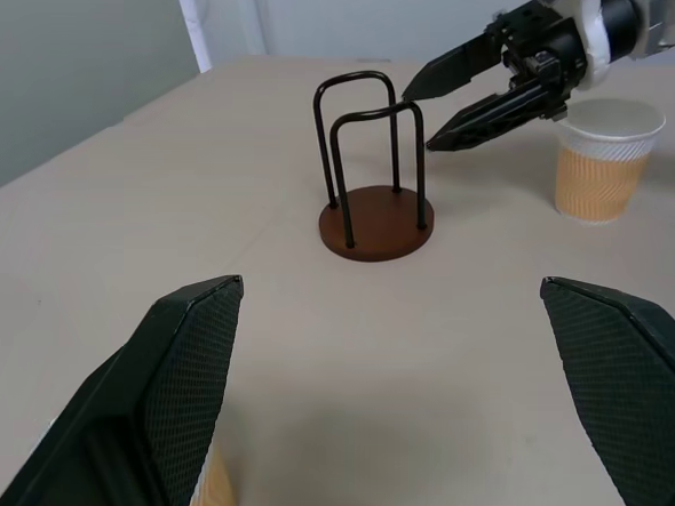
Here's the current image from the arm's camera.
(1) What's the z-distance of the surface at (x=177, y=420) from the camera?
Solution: 6.9 cm
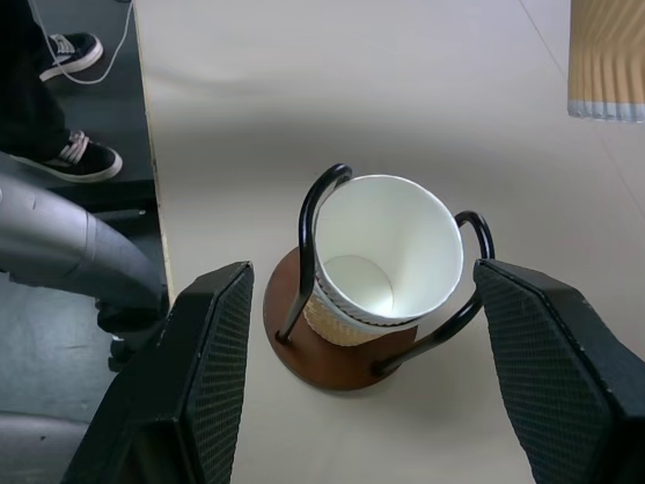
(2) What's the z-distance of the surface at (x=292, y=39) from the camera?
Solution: 41.1 cm
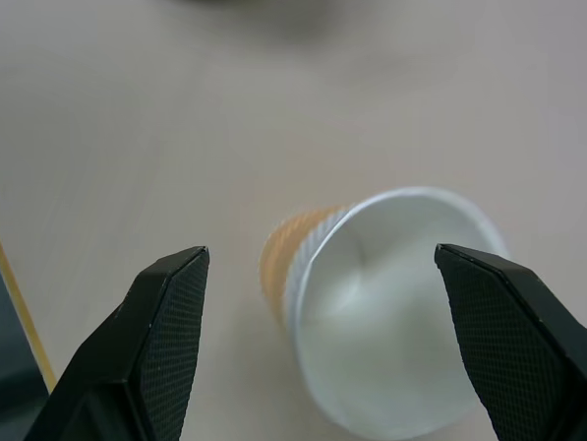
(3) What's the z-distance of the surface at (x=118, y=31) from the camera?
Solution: 17.0 cm
